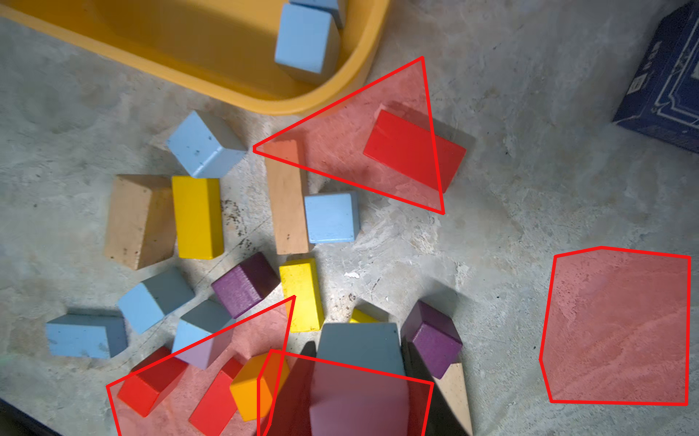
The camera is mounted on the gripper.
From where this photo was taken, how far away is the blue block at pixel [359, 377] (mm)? ~77 millimeters
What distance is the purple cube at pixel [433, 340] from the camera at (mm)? ~158 millimeters
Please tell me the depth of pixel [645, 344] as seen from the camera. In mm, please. ~171 millimeters
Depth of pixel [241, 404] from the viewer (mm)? ~182 millimeters
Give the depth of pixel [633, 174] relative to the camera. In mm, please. ~158 millimeters
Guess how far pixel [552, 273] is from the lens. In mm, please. ~172 millimeters
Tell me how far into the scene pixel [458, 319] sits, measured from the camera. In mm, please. ~185 millimeters
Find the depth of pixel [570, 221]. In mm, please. ~167 millimeters
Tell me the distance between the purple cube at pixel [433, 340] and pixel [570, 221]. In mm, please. ~119 millimeters
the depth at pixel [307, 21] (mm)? ~137 millimeters
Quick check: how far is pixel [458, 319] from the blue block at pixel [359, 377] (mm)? ~135 millimeters
